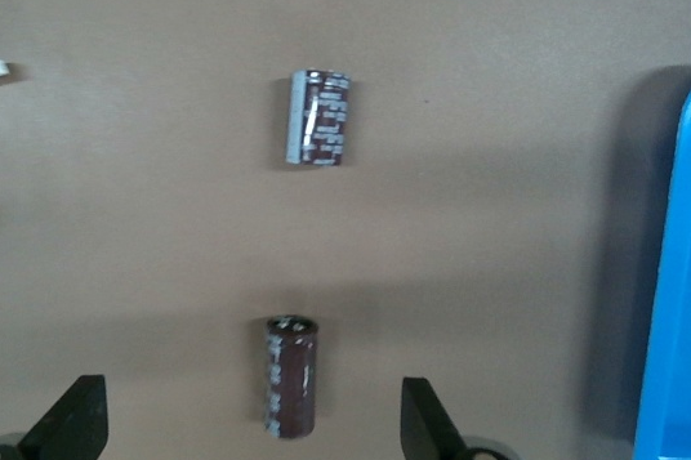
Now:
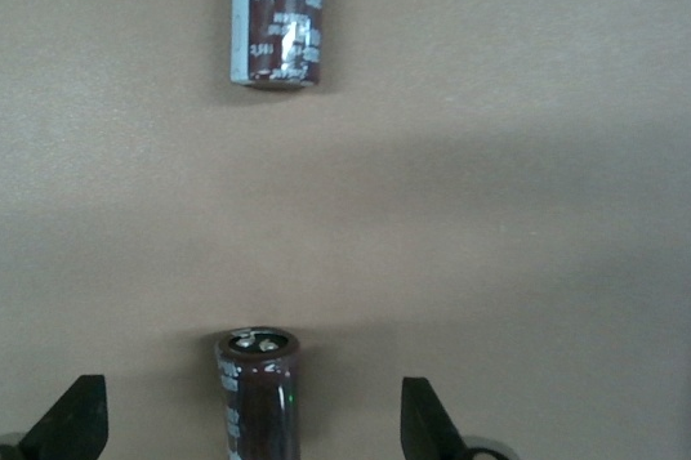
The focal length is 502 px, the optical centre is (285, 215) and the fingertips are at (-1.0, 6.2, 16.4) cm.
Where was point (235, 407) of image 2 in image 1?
[276, 364]
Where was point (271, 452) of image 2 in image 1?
[298, 395]
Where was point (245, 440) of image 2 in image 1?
[282, 386]
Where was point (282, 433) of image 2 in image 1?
[306, 383]
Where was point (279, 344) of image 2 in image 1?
[306, 326]
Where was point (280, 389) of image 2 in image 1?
[306, 355]
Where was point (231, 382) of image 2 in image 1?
[275, 349]
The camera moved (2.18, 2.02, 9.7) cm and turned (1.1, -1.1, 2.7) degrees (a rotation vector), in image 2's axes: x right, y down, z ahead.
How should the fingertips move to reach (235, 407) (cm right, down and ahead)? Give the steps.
Same point in image 1: (276, 364)
Lens distortion: small
Without the rotation = (276, 364) rotated by (-1.1, 1.1, -2.7) degrees = (293, 375)
Shift in x = 293 - 235 = 58 px
Pixels from centre = 293 - 285 = 8 px
Depth = (focal length * move right - pixels from centre * move ahead) / shift = (502 * 2.18 - 8 * 9.7) / 58 = (1094.36 - 77.6) / 58 = 1016.76 / 58 = 17.5 cm
Right of the camera = (x - centre x) * depth / focal length = (235 - 285) * 17.5 / 502 = -1.7 cm
Down from the camera = (y - centre y) * depth / focal length = (407 - 215) * 17.5 / 502 = 6.7 cm
Offset = (right, down, depth) - fingertips = (-1.7, 6.7, 17.5) - (-1.0, 6.2, 16.4) = (-0.7, 0.5, 1.1) cm
Is that point where the fingertips would close? maybe
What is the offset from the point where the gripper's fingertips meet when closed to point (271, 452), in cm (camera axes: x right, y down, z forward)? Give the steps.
Same point in image 1: (298, 395)
Lens distortion: small
Without the rotation = (298, 395) rotated by (-1.1, 1.1, -2.7) degrees = (317, 405)
Shift in y = 405 - 452 = -47 px
Pixels from centre = 405 - 215 = 190 px
Depth = (focal length * move down - pixels from centre * move ahead) / shift = (502 * 2.02 - 190 * 9.7) / (-47) = (1014.04 - 1843) / (-47) = -828.96 / (-47) = 17.6 cm
Right of the camera = (x - centre x) * depth / focal length = (271 - 285) * 17.6 / 502 = -0.5 cm
Down from the camera = (y - centre y) * depth / focal length = (452 - 215) * 17.6 / 502 = 8.3 cm
Offset = (right, down, depth) - fingertips = (-0.5, 8.3, 17.6) - (-1.0, 6.2, 16.4) = (0.5, 2.1, 1.2) cm
Is that point where the fingertips would close? no
